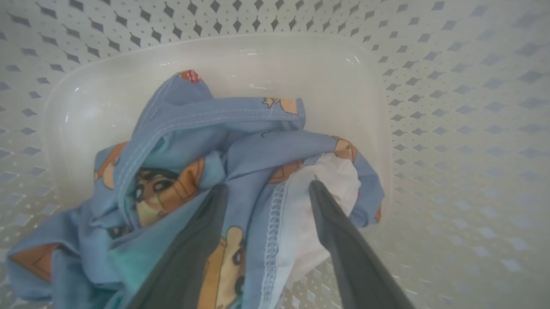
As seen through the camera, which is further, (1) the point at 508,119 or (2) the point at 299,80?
(2) the point at 299,80

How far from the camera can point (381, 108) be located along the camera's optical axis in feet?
0.596

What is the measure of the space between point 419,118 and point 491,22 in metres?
0.071

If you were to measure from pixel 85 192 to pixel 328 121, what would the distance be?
19.4 cm

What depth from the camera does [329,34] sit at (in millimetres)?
146

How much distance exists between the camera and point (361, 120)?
0.191 meters

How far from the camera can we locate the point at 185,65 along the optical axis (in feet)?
0.498

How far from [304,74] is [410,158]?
112 mm

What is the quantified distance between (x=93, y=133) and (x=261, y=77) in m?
0.132

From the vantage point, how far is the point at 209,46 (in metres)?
0.141

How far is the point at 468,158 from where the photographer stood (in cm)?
12.9

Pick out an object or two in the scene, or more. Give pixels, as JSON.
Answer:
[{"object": "clothes", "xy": [258, 125]}]

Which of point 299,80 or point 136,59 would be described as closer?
point 136,59

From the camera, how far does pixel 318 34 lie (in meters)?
0.146

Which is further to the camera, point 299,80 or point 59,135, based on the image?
point 299,80

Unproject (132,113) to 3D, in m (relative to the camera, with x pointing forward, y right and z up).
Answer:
(0.162, -0.112, 0.029)

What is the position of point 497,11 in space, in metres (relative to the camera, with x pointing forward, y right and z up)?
(0.089, 0.103, 0.065)

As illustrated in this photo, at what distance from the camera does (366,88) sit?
0.602 ft
